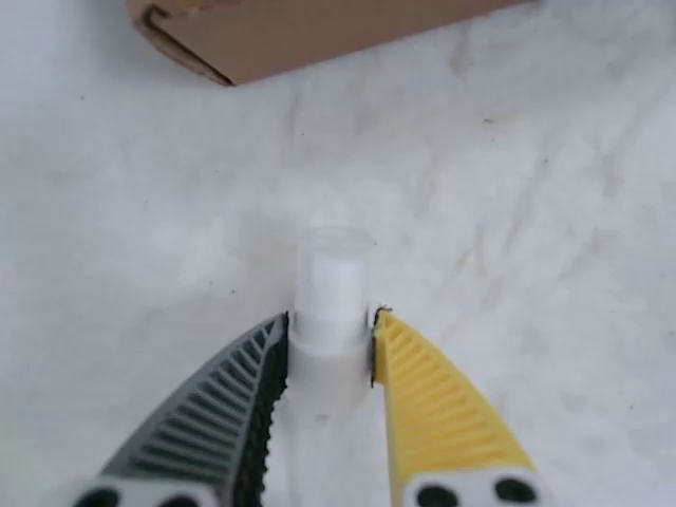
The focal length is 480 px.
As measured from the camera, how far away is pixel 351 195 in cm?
16.9

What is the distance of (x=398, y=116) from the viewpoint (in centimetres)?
16.9

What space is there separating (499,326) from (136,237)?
0.439 ft

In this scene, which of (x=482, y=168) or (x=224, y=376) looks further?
(x=482, y=168)

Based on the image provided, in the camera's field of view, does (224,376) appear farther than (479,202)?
No

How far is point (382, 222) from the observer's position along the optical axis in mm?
167

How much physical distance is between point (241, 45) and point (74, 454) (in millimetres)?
159

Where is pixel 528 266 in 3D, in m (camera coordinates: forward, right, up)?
(0.162, 0.064, -0.004)

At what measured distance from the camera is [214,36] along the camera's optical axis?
5.15 inches

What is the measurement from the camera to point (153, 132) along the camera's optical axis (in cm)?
18.1

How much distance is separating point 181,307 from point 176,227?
0.096 feet

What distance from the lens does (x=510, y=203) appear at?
0.163m

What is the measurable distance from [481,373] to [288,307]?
0.231 feet

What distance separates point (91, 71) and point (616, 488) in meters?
0.242

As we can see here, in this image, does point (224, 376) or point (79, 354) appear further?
point (79, 354)

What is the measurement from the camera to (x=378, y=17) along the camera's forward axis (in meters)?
0.149

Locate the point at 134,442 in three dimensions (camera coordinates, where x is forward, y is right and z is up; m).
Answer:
(0.088, -0.038, -0.034)

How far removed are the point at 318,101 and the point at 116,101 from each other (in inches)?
3.11

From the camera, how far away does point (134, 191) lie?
0.589 ft

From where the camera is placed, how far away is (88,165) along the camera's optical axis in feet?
0.603

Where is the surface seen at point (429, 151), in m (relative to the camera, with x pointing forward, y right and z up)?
(0.167, 0.031, 0.036)
